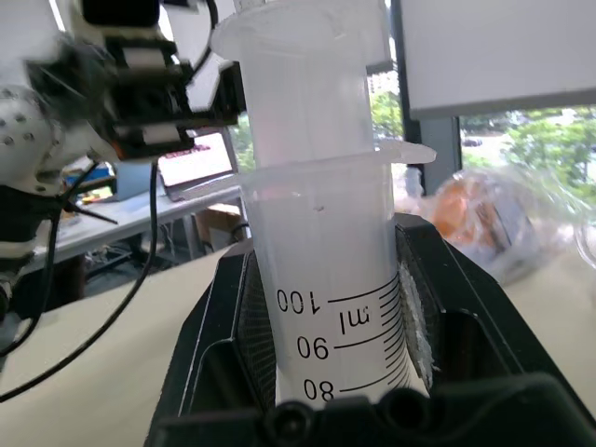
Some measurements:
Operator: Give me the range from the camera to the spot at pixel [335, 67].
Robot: 7.5 centimeters
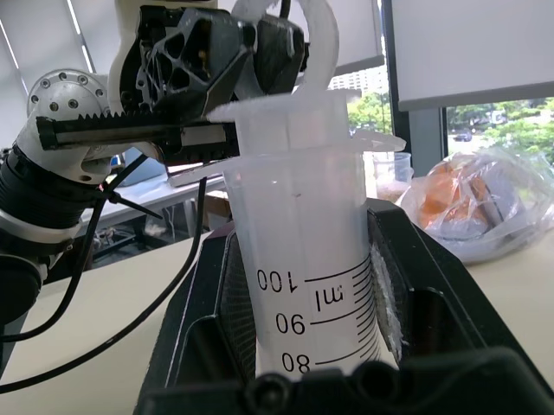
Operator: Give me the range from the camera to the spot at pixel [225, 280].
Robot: 7.0 centimeters
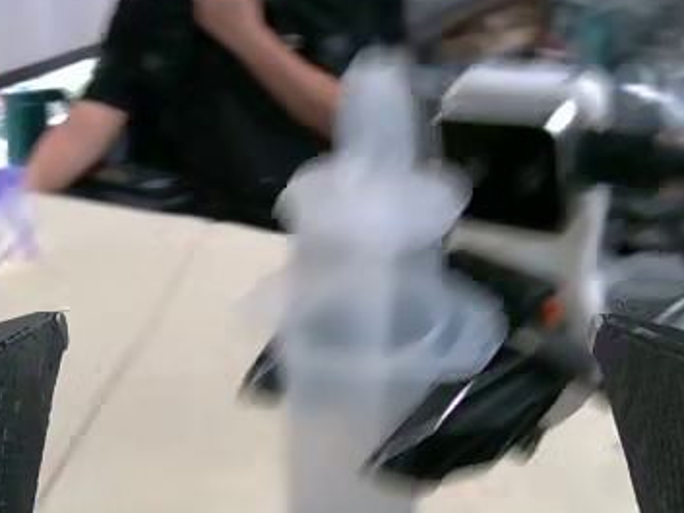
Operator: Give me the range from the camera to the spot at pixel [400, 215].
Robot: 16.5 centimeters
